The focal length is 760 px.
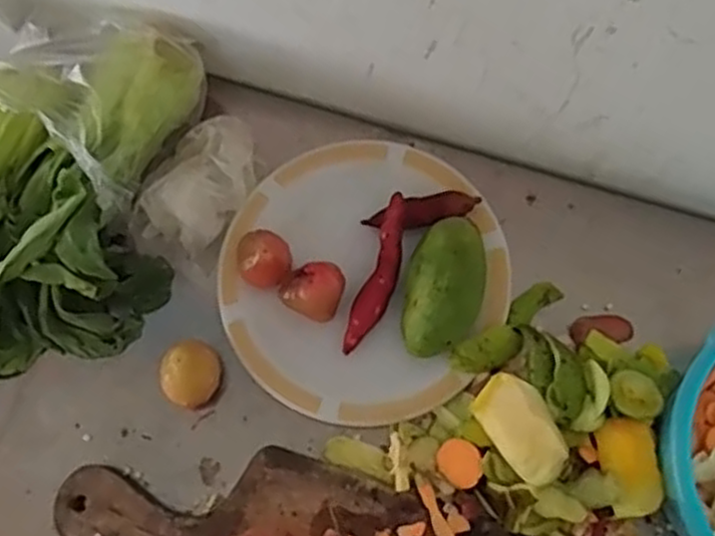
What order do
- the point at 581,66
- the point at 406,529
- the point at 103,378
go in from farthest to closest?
the point at 103,378
the point at 406,529
the point at 581,66

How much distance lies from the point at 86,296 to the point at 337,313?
19.2cm

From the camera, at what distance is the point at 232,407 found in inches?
23.14

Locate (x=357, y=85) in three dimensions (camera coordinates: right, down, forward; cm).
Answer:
(0.0, -14.3, 59.7)

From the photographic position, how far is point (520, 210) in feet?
2.007

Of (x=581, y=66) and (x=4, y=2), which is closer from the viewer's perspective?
(x=581, y=66)

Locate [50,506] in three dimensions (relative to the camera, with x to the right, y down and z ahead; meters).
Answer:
(-0.228, 0.177, 0.567)

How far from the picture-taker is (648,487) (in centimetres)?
51.6

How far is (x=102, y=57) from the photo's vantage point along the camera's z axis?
58.8cm

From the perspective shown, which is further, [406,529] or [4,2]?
[4,2]

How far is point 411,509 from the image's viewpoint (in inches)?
21.41

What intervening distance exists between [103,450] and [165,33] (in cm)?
32.2

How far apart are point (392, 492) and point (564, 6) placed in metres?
0.341

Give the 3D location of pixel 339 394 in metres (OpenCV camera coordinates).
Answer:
(-0.013, 0.095, 0.574)

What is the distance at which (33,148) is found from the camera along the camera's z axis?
0.596 meters

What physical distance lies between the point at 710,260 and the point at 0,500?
570 mm

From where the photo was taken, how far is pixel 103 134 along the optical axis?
1.914ft

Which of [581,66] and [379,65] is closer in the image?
[581,66]

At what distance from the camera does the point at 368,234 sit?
0.603 meters

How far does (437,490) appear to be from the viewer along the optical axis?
1.789 feet

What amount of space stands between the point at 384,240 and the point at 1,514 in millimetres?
350

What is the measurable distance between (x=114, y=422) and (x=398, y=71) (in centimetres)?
34.2

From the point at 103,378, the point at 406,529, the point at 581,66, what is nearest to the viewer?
the point at 581,66
